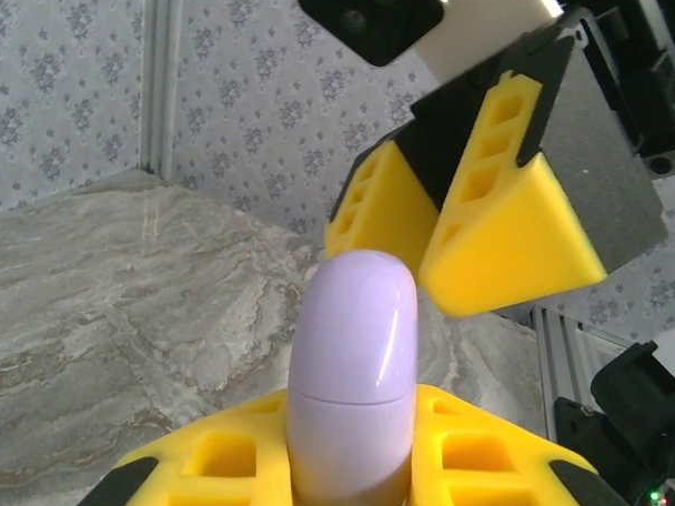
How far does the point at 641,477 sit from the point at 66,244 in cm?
66.1

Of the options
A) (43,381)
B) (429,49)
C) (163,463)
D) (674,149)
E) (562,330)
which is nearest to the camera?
(163,463)

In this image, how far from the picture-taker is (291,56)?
2.239 feet

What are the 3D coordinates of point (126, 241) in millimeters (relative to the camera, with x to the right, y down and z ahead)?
(-280, -15, 580)

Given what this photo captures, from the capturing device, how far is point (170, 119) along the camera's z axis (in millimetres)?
794

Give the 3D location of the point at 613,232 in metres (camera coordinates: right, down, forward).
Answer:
(0.066, -0.005, 0.102)

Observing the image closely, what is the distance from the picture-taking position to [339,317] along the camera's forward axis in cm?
6.6

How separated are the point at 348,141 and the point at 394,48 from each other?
1.834ft

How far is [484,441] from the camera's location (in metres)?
0.070

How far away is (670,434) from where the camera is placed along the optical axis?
1.102 feet

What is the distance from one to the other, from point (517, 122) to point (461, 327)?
0.533 metres

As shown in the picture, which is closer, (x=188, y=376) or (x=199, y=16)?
(x=188, y=376)

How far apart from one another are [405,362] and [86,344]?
0.441 meters

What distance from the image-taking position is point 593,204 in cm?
10.0

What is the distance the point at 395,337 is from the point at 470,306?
46 millimetres

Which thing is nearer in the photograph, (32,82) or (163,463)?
(163,463)

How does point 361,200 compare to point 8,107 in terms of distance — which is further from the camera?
point 8,107

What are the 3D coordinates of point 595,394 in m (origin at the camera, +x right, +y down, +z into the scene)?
(0.238, 0.131, 0.395)

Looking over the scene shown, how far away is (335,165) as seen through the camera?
73.1cm

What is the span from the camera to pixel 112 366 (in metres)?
0.407

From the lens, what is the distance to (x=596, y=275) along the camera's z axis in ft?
0.324

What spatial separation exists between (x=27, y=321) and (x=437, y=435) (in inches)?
18.94

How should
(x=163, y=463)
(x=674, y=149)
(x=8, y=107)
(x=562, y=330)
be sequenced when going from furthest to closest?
1. (x=562, y=330)
2. (x=8, y=107)
3. (x=674, y=149)
4. (x=163, y=463)
